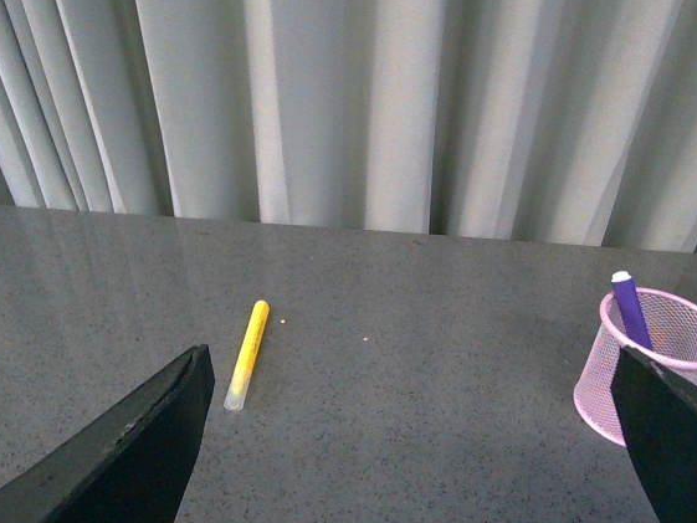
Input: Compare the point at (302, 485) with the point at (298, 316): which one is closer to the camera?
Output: Pretty sure it's the point at (302, 485).
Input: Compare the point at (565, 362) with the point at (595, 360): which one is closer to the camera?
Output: Pretty sure it's the point at (595, 360).
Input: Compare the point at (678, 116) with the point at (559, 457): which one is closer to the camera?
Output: Pretty sure it's the point at (559, 457).
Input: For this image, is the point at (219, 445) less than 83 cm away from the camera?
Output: Yep.
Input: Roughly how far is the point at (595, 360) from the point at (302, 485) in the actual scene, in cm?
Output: ~24.4 cm
